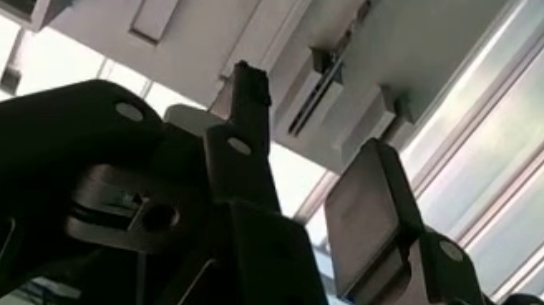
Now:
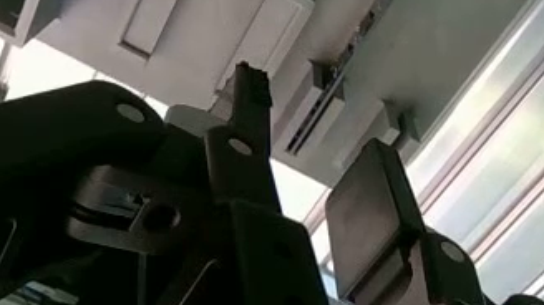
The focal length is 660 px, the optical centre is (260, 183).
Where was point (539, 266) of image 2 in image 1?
[527, 250]
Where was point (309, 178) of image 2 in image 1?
[309, 160]
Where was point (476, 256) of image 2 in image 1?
[466, 242]
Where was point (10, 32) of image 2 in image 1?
[27, 18]
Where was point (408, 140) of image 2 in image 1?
[404, 122]
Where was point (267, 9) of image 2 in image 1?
out of view
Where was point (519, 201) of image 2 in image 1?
[510, 183]
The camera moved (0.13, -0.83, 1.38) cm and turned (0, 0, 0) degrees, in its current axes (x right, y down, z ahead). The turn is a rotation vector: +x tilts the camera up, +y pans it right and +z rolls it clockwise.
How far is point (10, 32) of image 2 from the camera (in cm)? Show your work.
Same point in image 1: (27, 18)
Lens distortion: small
Without the rotation = (27, 18) rotated by (0, 0, 0) degrees = (27, 18)
Parallax in x = 27 − 10 = 17 px
Pixels from centre = 27 − 260 = -233 px
Depth = (focal length × move right − pixels from centre × move ahead) ÷ parallax = (660 × 0.13 − (-233) × 1.38) ÷ 17 = (85.8 − (-321.54)) ÷ 17 = 407.34 ÷ 17 = 24.0 cm
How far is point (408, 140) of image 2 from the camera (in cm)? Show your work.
Same point in image 1: (404, 122)
Lens distortion: small
Without the rotation = (404, 122) rotated by (0, 0, 0) degrees = (404, 122)
Parallax in y = 122 − 140 = -18 px
Pixels from centre = 122 − 183 = -61 px
Depth = (focal length × move down − pixels from centre × move ahead) ÷ parallax = (660 × (-0.83) − (-61) × 1.38) ÷ (-18) = (-547.8 − (-84.18)) ÷ (-18) = -463.62 ÷ (-18) = 25.8 cm
